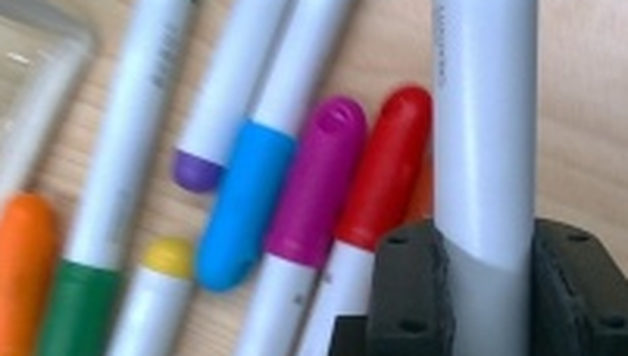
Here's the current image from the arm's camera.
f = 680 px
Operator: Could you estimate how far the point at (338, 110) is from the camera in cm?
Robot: 18.9 centimetres
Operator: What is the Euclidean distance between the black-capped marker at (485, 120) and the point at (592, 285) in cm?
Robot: 2.7 centimetres
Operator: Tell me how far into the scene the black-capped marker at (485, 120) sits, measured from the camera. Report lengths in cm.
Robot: 9.1 centimetres
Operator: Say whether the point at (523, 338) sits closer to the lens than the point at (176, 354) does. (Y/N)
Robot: Y
